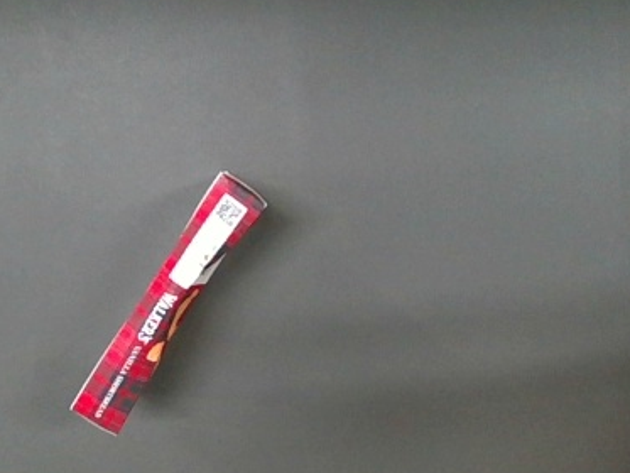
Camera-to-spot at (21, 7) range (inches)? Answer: 20.4 inches.
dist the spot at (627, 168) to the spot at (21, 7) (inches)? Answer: 20.5 inches.
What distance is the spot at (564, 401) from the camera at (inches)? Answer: 23.8 inches.
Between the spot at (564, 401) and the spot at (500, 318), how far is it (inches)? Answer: 3.9 inches.
